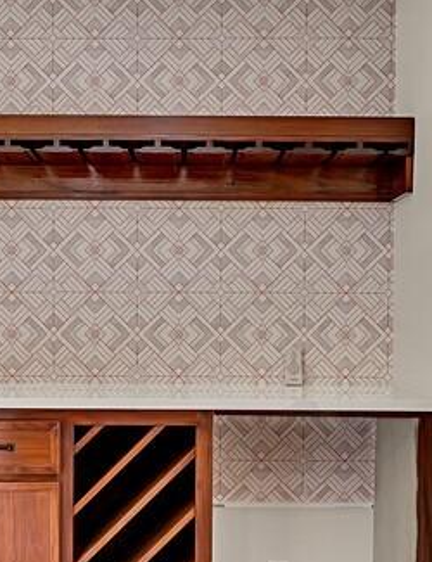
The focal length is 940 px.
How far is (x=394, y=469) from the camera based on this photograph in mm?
3028

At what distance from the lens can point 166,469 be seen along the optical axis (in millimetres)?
2725

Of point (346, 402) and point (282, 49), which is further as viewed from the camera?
point (282, 49)

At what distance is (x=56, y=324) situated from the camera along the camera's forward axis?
3.33 meters

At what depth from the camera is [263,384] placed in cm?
336

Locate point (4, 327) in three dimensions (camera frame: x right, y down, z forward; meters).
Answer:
(-0.76, 0.17, 3.31)

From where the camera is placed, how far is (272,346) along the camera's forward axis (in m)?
3.37

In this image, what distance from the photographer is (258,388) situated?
335 cm

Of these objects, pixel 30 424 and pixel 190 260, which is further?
pixel 190 260

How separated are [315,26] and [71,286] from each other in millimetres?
1256

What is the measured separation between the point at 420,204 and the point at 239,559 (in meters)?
1.37

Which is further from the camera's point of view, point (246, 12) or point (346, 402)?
point (246, 12)

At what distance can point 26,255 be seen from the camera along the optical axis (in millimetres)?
3340

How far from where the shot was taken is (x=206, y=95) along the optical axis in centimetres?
343

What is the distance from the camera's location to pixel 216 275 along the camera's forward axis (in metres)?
3.37

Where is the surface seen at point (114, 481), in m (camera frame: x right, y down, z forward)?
(-0.32, 0.64, 2.92)

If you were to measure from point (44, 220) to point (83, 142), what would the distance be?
413 mm

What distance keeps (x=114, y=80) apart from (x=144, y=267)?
66 cm

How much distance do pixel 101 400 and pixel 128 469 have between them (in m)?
0.42

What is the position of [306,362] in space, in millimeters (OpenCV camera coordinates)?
(324, 293, 3360)

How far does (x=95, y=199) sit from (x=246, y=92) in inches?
25.7
